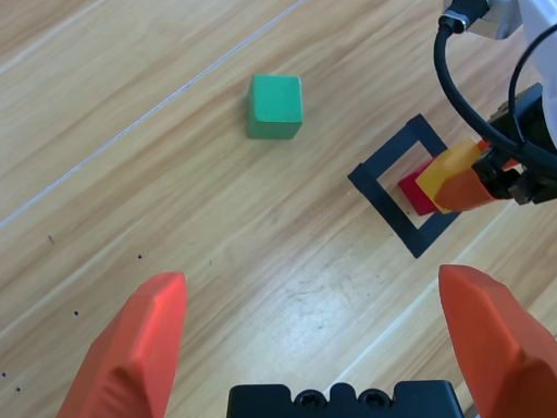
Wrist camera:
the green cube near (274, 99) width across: 4 cm
